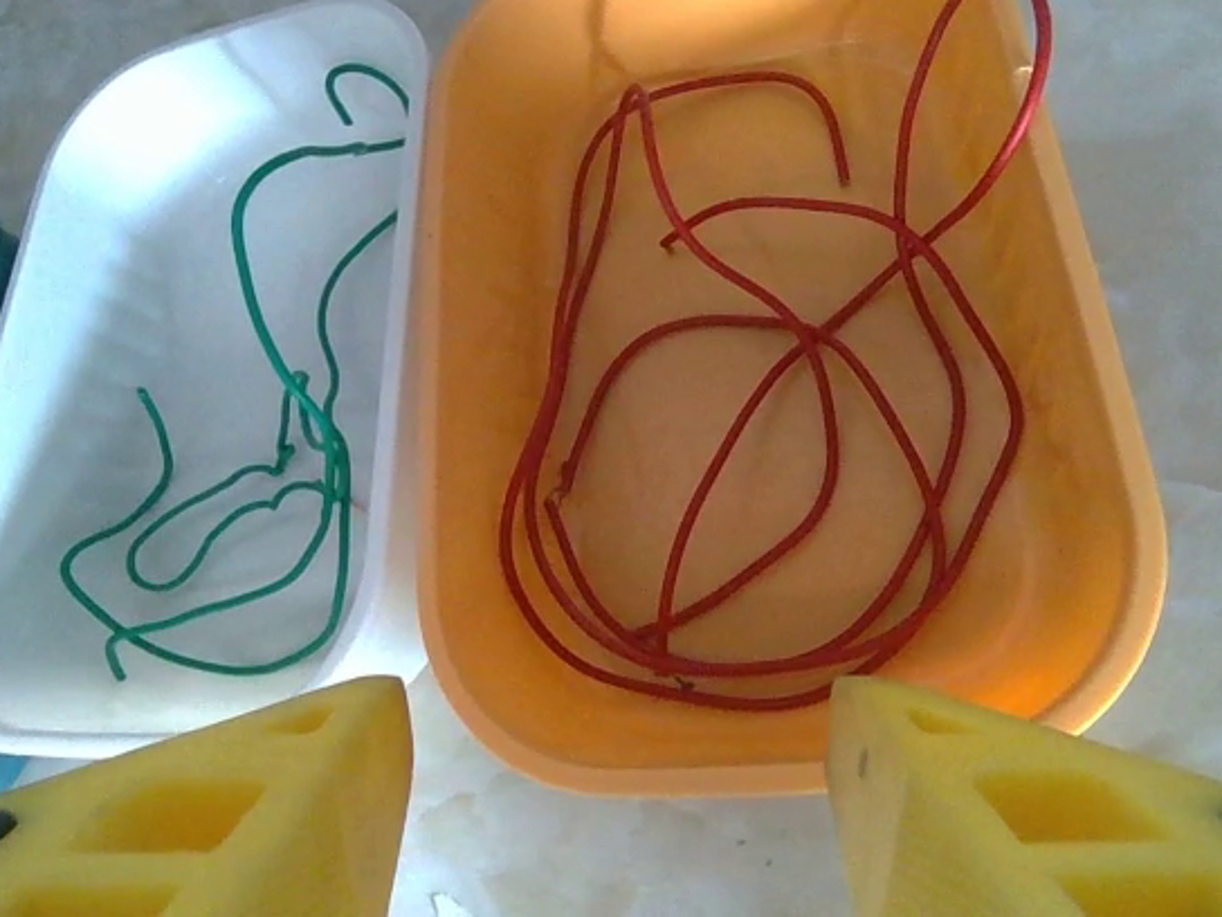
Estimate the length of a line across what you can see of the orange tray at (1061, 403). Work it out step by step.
True span ~ 16.2 cm
Opposite edges: (422, 418), (1095, 267)
Span in the image = sqrt((1095 - 422)**2 + (418 - 267)**2) = 690 px
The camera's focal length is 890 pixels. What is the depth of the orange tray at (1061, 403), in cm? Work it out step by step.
Depth = focal length * true span / span in the image = 890 * 16.2 / 690 = 20.9 cm
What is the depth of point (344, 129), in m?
0.35
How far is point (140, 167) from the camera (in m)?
0.35
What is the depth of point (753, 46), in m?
0.30
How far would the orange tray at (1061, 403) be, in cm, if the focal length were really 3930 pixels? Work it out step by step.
Depth = focal length * true span / span in the image = 3930 * 16.2 / 690 = 92.3 cm
